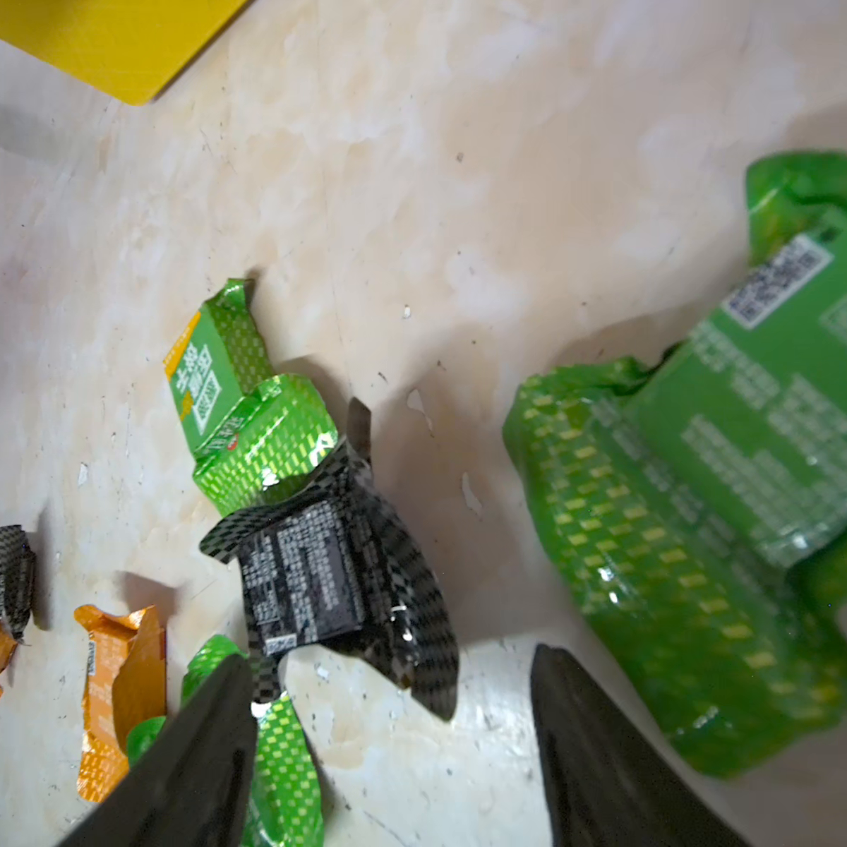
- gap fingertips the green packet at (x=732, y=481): 0.07 m
